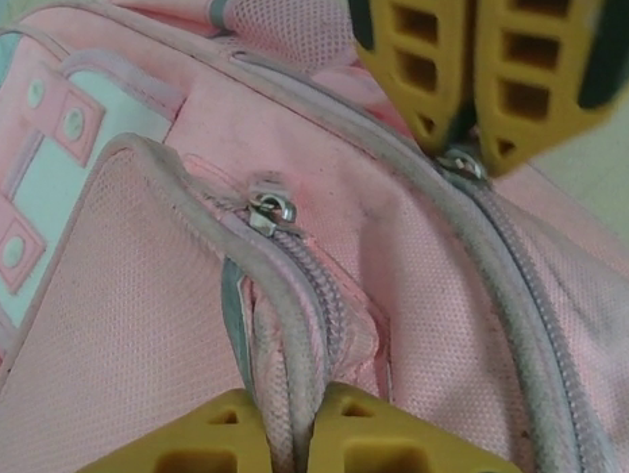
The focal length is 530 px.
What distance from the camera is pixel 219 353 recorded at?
110mm

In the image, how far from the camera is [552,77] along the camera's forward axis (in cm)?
9.7

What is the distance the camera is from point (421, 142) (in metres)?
0.129

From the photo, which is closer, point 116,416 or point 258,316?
point 258,316

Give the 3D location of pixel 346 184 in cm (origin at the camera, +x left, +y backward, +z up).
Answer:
(-0.8, -13.4, 1.3)

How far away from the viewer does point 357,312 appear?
0.110 metres

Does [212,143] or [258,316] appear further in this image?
[212,143]

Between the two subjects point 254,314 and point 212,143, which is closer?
point 254,314

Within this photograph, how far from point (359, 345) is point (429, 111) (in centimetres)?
5.5

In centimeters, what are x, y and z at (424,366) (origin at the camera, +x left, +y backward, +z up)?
(-2.1, -10.1, -2.4)

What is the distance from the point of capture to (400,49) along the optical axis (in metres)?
0.115

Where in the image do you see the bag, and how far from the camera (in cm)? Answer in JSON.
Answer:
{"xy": [126, 345], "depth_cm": 12.8}

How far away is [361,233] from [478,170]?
0.100 feet

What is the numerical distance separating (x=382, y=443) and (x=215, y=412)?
26 mm

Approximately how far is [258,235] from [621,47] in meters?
0.068

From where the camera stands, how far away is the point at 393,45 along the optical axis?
11.4 centimetres

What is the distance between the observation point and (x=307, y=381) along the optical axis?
0.261 ft

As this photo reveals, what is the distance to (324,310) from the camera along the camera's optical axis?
9.0 centimetres
